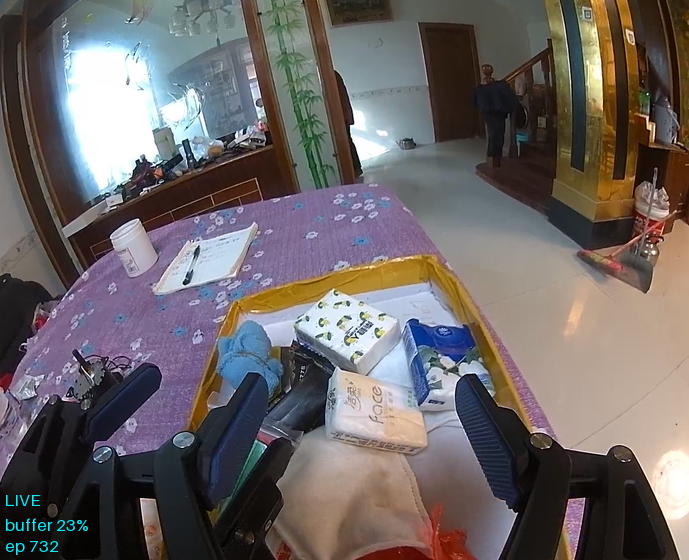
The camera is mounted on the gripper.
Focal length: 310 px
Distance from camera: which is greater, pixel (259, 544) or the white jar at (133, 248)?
the white jar at (133, 248)

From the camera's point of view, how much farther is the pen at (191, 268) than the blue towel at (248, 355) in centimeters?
around 30.0 cm

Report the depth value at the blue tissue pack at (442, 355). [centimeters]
around 20.6 cm

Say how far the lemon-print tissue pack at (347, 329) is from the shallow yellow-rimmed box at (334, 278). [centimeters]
around 9.8 cm

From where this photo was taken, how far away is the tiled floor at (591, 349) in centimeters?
around 97.7 cm

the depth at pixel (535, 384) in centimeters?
around 95.4 cm

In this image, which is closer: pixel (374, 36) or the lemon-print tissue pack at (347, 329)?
the lemon-print tissue pack at (347, 329)

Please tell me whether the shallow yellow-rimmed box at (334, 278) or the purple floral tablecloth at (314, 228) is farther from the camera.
the purple floral tablecloth

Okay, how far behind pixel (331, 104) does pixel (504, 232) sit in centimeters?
around 67.2 cm

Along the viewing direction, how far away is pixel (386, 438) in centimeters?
around 16.7 cm

